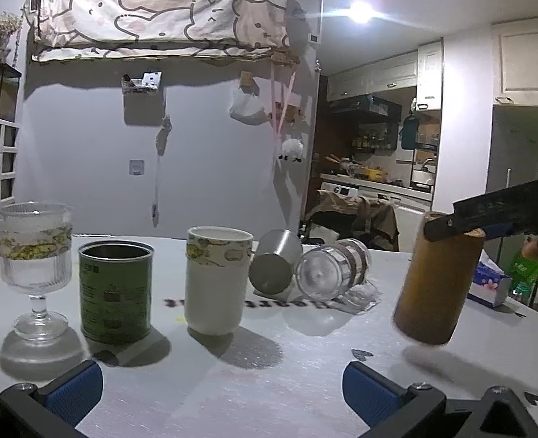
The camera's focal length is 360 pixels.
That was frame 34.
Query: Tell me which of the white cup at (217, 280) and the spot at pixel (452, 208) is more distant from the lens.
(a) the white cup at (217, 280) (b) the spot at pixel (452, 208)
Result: (b) the spot at pixel (452, 208)
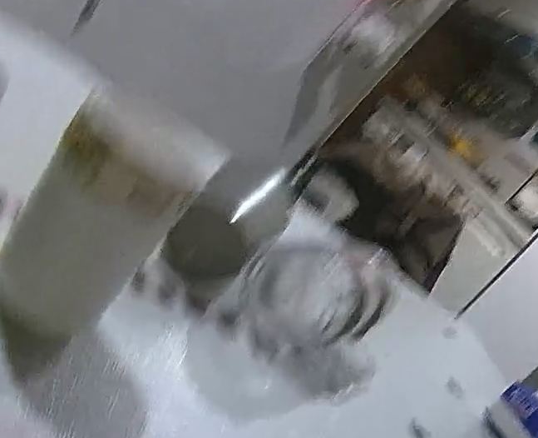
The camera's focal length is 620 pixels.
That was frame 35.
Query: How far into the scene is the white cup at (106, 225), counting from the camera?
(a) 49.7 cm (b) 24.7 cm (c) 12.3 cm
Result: (b) 24.7 cm
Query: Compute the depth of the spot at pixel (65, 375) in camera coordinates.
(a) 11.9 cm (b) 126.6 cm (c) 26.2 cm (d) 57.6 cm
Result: (c) 26.2 cm
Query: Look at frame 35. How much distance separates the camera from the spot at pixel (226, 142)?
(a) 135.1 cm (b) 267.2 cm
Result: (a) 135.1 cm
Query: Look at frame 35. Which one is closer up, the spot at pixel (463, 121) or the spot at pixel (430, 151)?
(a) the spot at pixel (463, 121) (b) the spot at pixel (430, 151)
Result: (b) the spot at pixel (430, 151)
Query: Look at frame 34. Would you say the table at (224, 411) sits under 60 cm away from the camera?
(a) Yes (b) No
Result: (a) Yes
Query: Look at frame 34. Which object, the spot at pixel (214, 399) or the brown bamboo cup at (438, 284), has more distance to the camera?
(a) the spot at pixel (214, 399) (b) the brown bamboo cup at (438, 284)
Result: (b) the brown bamboo cup at (438, 284)
